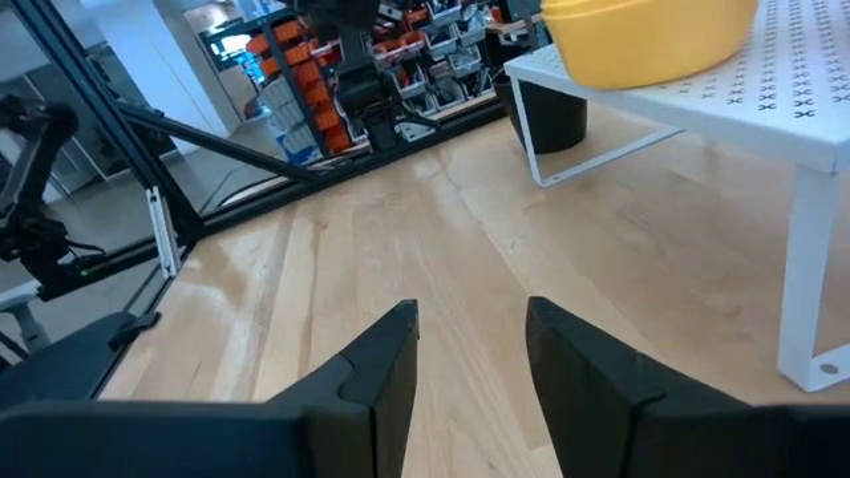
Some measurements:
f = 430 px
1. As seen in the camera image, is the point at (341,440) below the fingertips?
Yes.
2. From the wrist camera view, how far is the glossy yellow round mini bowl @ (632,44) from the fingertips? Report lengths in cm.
~19.3 centimeters.
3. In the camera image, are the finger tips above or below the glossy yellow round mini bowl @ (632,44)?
Below.
